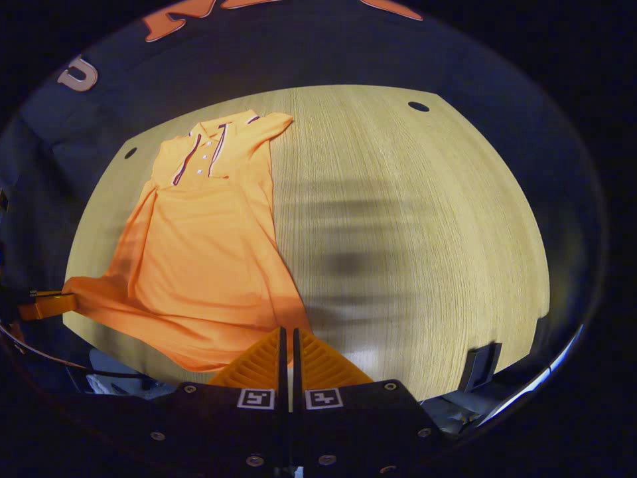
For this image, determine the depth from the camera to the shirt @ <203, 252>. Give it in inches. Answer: 9.6
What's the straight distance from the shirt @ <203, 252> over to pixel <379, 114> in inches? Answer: 17.3
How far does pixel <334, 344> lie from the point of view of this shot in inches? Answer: 7.6
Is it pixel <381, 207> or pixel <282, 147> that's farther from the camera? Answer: pixel <282, 147>
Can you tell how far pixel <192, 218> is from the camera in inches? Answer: 10.5
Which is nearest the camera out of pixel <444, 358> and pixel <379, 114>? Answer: pixel <444, 358>
